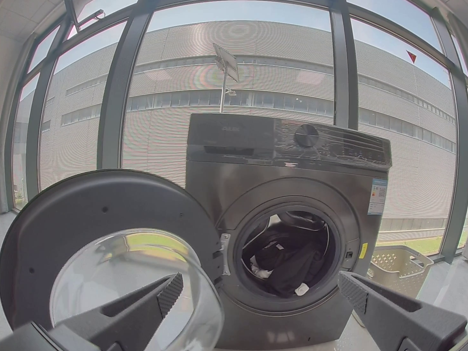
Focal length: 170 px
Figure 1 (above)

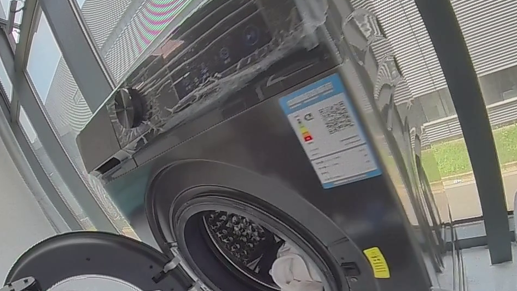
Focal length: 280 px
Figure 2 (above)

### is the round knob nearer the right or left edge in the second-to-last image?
right

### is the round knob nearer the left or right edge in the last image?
left

